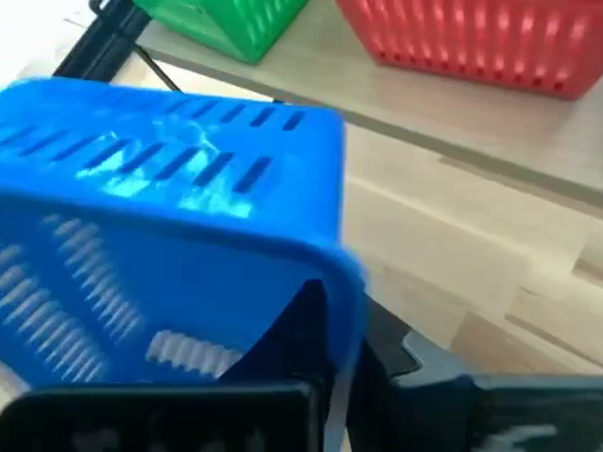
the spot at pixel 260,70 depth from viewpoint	22.1 centimetres.
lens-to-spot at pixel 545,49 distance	13.8 centimetres.
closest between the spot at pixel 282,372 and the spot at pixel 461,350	The spot at pixel 282,372.
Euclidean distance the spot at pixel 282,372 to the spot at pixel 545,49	14.1 centimetres.
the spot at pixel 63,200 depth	6.9 centimetres.
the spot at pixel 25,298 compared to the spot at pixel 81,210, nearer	The spot at pixel 81,210.
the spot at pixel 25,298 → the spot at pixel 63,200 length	11.0 centimetres.
